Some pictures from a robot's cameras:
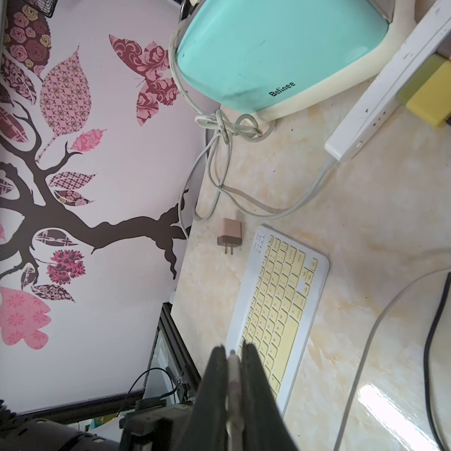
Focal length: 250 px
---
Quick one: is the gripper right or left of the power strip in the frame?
left

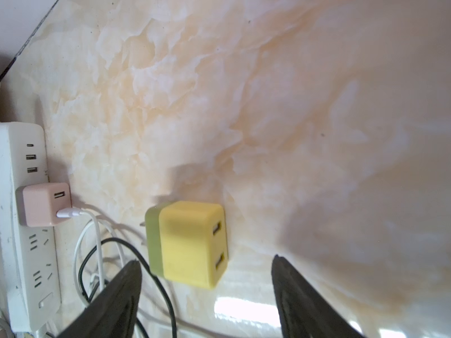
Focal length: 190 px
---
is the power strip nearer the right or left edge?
left

